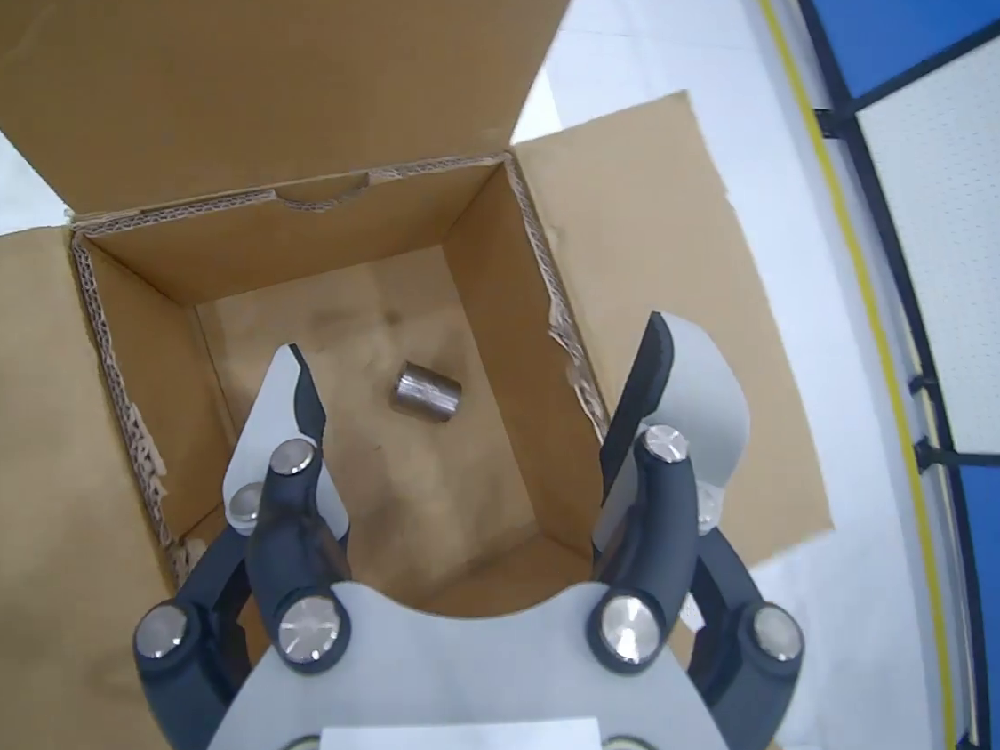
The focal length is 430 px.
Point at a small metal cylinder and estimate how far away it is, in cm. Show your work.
Location: (427, 392)
Endpoints: (394, 382), (459, 406)
Size in pixels = √((459 - 394)² + (406 - 382)²) = 69 px
Real size ≈ 5.7 cm
Depth = focal length × real size / size in pixels = 430 × 5.7 / 69 = 35.5 cm
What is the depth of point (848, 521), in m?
1.440
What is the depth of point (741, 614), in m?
0.074
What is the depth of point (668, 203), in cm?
27.0
